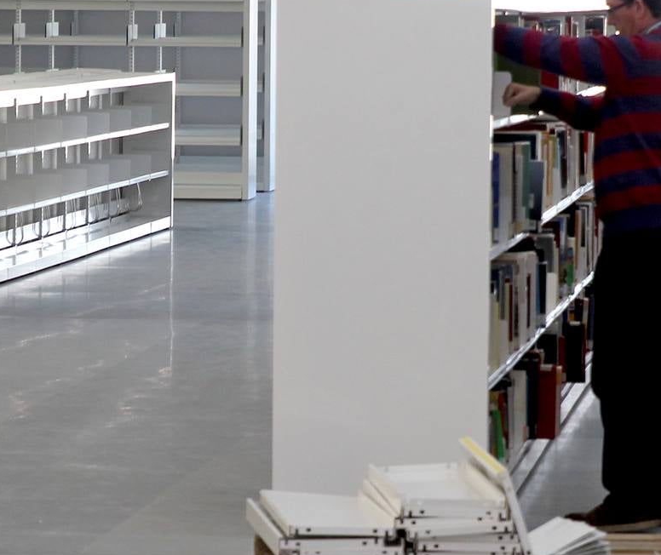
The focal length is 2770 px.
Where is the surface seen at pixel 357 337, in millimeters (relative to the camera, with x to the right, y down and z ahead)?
(71, 158, 7286)

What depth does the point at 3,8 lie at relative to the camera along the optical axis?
1025 inches

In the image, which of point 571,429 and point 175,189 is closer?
point 571,429

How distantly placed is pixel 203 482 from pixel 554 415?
3.97 ft

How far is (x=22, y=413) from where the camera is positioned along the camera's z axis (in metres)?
10.6

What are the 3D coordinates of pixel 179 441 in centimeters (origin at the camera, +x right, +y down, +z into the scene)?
(-54, 58, 980)

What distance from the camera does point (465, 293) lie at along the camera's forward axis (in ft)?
23.7

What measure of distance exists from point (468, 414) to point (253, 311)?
25.5 ft

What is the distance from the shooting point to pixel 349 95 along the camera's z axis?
23.4 feet

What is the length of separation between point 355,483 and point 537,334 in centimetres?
186

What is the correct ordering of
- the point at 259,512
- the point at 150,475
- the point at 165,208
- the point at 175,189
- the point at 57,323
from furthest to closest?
1. the point at 175,189
2. the point at 165,208
3. the point at 57,323
4. the point at 150,475
5. the point at 259,512

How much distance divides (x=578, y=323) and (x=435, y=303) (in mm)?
3776

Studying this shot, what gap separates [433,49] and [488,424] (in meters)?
1.06

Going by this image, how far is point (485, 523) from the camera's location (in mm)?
6171

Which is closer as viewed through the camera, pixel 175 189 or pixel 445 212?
pixel 445 212

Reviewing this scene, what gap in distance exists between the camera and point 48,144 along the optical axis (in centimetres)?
1799

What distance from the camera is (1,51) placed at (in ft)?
95.8

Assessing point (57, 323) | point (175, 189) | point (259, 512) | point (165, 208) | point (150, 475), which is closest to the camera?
point (259, 512)

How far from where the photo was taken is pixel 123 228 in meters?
20.5

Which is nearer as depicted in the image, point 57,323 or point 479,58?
point 479,58

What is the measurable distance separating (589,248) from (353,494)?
13.4 ft

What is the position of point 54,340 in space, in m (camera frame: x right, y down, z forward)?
(-1.34, 0.30, 13.39)

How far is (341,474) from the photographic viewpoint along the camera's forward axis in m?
7.35
